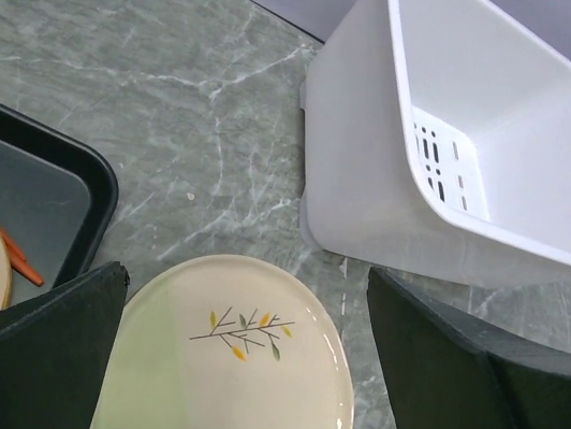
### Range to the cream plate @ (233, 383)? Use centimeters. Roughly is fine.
31

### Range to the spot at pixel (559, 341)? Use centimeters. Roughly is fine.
63

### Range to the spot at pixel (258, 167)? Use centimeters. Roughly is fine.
43

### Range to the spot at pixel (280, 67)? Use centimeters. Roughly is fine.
49

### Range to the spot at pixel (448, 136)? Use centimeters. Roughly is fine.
59

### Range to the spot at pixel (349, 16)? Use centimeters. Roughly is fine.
41

